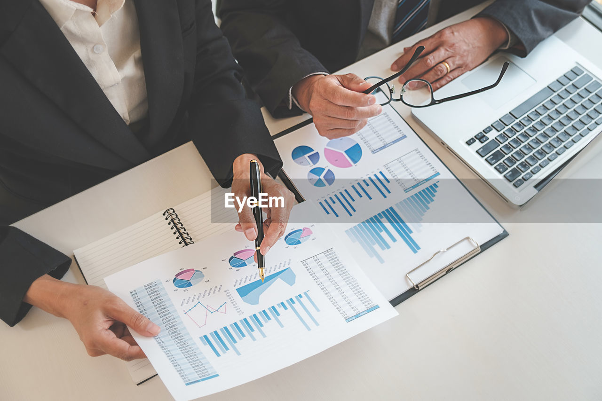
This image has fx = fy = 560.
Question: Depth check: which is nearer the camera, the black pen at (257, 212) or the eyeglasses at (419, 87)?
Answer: Looks like the black pen.

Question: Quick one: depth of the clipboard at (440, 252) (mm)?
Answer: It's roughly 640 mm from the lens.

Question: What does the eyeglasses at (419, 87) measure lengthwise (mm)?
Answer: I make the eyeglasses at (419, 87) about 178 mm.

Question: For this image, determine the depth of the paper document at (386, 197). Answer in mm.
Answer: Roughly 671 mm from the viewpoint.

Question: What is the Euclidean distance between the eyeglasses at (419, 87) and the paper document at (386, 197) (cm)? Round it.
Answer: Roughly 18 cm in a straight line.

